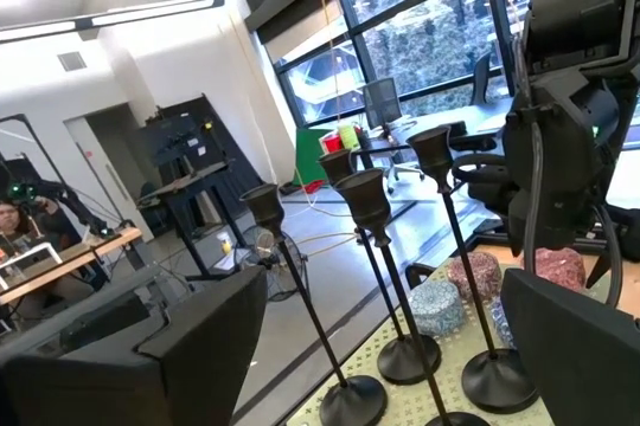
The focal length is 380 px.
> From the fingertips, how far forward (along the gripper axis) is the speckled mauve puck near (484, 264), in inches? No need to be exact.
Around 12 inches
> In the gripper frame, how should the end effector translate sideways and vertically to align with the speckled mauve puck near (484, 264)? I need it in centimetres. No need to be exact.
Right by 15 centimetres and down by 15 centimetres
